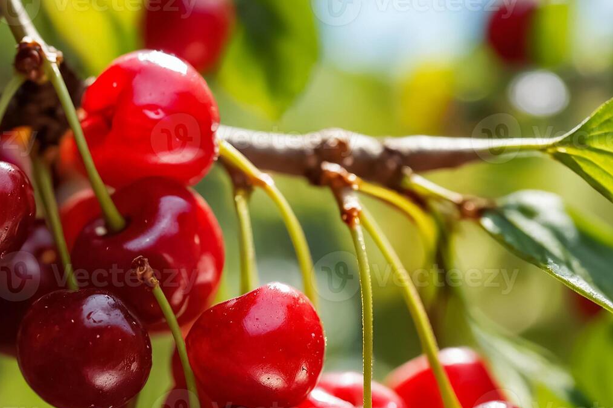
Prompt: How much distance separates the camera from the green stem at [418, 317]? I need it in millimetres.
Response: 178 millimetres

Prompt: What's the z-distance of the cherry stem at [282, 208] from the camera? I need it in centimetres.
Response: 17.6 centimetres

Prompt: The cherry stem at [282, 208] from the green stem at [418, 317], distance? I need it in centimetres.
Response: 2.6 centimetres

